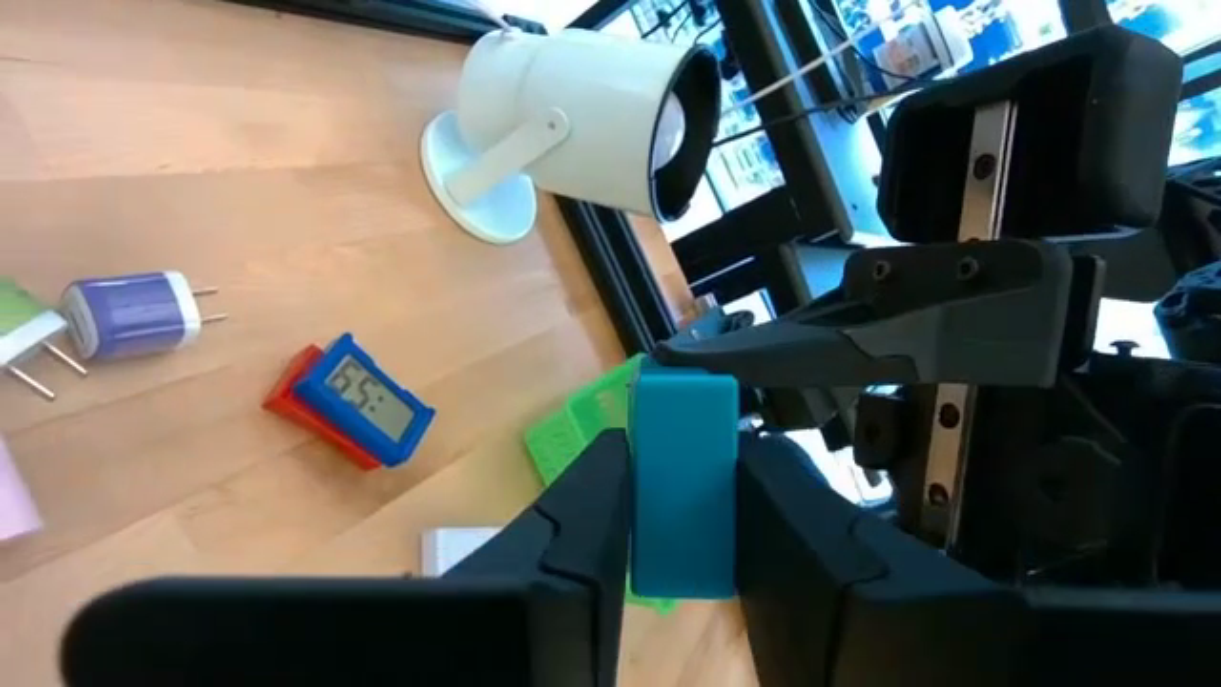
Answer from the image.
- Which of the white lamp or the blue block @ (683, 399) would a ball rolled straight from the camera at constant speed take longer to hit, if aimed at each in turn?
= the white lamp
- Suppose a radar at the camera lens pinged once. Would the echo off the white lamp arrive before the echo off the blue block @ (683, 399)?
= no
